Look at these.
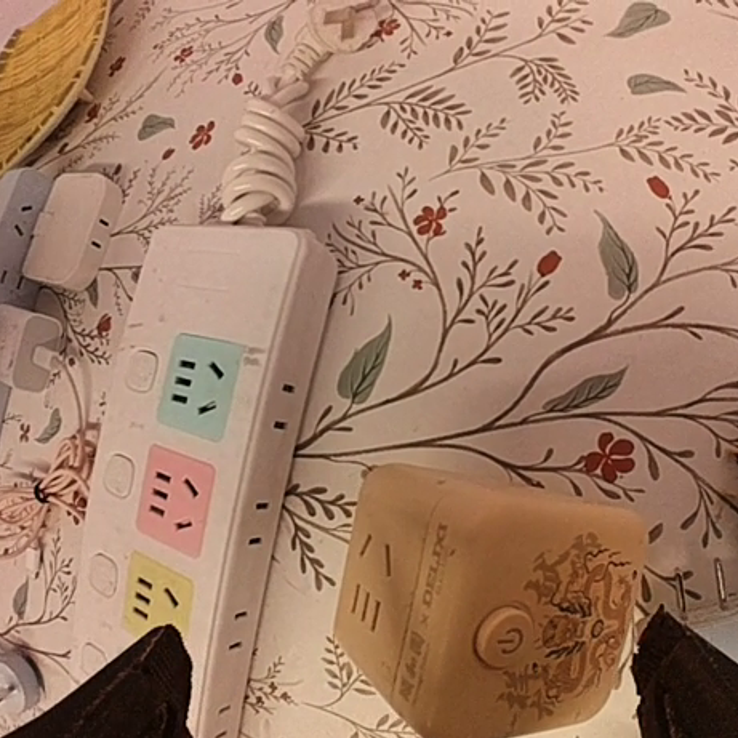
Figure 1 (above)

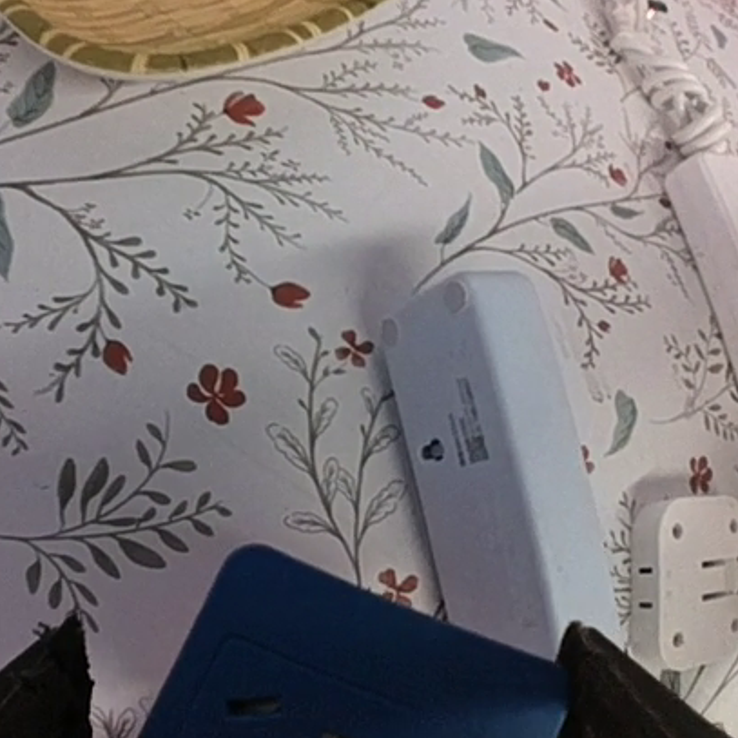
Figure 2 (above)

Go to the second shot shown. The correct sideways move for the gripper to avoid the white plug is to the left.
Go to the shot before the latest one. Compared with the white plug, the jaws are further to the right in the image.
